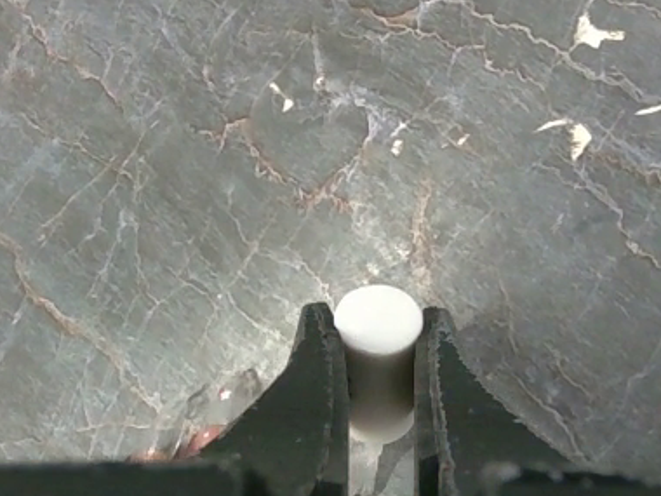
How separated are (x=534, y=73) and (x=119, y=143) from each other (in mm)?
111

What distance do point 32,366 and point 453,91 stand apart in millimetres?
132

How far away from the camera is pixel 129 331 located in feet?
0.650

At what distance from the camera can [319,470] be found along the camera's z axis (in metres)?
0.075

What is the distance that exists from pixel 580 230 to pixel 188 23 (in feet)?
0.383

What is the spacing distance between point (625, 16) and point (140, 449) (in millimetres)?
155

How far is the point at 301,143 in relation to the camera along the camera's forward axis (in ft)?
0.616

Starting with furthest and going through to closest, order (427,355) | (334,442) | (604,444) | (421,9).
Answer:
(421,9), (604,444), (427,355), (334,442)

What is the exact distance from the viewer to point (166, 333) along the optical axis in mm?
194

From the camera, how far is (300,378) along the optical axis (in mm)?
105

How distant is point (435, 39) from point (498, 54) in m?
0.016

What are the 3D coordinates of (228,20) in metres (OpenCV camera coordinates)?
(-0.026, -0.060, 0.200)

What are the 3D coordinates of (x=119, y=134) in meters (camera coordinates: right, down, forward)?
(-0.056, -0.030, 0.208)

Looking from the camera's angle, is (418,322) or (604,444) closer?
(418,322)

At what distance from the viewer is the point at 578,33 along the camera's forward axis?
0.167m

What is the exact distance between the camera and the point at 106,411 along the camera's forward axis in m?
0.197

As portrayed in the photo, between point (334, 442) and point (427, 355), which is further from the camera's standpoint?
point (427, 355)

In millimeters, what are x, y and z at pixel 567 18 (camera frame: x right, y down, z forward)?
(55, -53, 168)

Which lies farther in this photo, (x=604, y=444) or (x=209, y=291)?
(x=209, y=291)

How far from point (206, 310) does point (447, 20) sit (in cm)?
9.3

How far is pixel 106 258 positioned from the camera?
0.203m

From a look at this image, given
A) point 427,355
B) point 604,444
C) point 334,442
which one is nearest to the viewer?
point 334,442

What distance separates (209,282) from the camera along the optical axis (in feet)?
0.629
